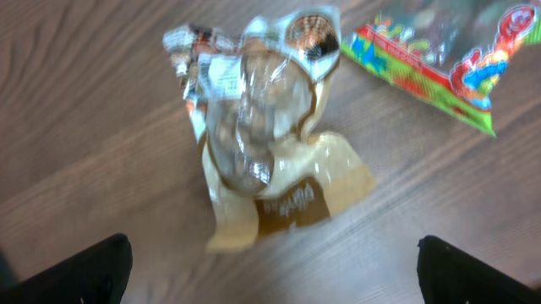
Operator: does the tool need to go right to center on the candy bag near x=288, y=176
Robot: yes
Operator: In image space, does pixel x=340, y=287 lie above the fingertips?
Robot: no
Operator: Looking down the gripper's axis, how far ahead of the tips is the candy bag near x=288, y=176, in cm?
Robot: 14.4 cm
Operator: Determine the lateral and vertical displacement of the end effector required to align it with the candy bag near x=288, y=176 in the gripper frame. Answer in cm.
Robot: right by 1.6 cm, down by 5.7 cm
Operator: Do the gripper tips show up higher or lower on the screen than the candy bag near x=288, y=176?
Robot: lower
